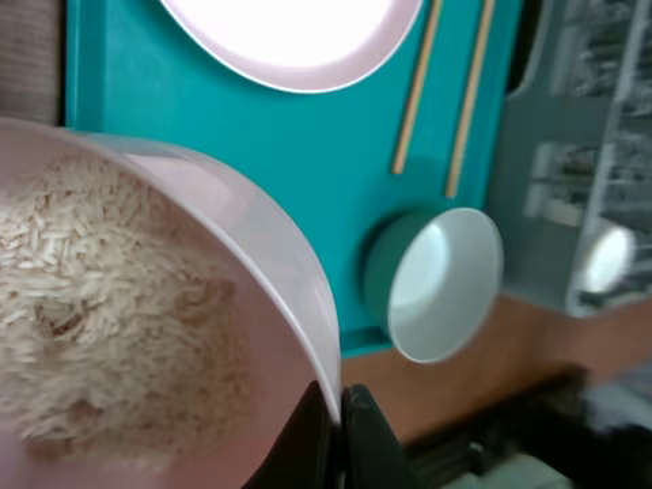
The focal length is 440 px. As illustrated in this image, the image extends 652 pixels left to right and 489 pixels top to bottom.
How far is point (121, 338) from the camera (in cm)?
13.6

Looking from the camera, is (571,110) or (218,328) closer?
(218,328)

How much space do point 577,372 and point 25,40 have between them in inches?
26.83

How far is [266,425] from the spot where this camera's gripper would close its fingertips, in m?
0.050

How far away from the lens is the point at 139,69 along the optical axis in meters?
0.220

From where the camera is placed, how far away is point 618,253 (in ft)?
1.118

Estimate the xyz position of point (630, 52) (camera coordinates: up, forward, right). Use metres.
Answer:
(0.131, 0.291, 0.207)

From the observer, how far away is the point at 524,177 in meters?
0.355

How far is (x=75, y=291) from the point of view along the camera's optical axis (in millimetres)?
132

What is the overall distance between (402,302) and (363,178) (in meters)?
0.115

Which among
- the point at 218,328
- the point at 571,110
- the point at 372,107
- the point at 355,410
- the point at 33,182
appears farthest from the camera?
the point at 571,110

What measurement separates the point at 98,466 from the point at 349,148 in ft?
0.758

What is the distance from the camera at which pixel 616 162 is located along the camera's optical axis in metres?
0.482

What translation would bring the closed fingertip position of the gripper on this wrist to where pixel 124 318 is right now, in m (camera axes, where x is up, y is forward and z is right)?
(0.011, 0.041, -0.063)

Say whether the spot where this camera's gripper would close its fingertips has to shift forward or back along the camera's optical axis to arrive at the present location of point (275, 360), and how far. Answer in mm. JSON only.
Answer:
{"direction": "forward", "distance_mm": 37}

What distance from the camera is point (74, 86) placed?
199 mm

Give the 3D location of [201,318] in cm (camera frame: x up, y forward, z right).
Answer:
(-2.3, 13.9, -3.9)

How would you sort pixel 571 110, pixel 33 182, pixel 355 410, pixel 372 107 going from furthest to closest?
pixel 571 110 → pixel 372 107 → pixel 33 182 → pixel 355 410

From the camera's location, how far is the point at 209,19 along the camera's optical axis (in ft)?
0.744

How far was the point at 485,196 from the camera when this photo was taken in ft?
1.258

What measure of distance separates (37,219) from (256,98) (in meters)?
0.159

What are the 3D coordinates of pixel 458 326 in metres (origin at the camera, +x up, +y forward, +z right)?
(-0.068, 0.362, 0.110)

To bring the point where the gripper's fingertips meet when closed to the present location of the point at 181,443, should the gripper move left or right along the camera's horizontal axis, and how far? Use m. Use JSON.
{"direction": "left", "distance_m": 0.046}

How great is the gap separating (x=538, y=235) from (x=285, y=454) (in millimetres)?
337

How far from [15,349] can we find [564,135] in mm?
355

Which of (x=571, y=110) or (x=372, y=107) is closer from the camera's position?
(x=372, y=107)

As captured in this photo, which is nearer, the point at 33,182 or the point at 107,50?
the point at 33,182
